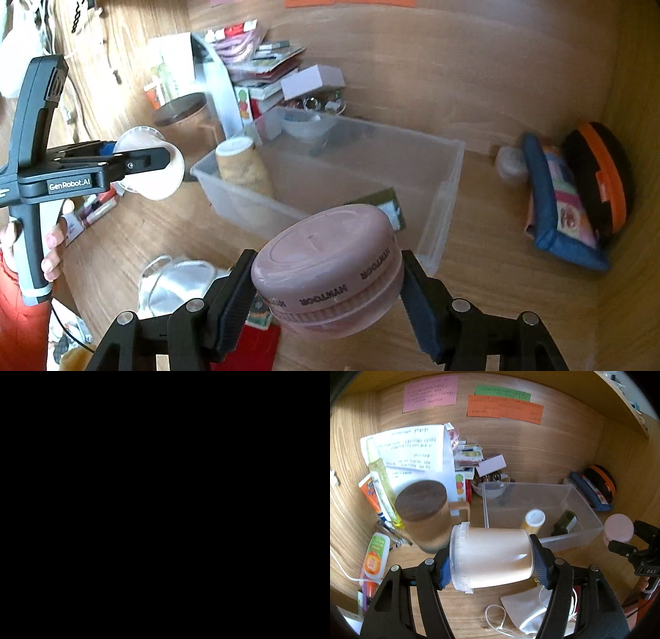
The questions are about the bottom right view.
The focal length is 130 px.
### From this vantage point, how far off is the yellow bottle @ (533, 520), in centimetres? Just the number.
17.1

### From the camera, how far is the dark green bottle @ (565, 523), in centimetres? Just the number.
24.7

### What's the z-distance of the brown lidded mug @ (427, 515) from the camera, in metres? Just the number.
0.154

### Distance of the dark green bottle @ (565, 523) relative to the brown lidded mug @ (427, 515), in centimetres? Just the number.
26.4

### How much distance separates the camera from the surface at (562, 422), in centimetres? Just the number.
29.9

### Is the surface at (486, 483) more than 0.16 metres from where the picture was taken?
Yep

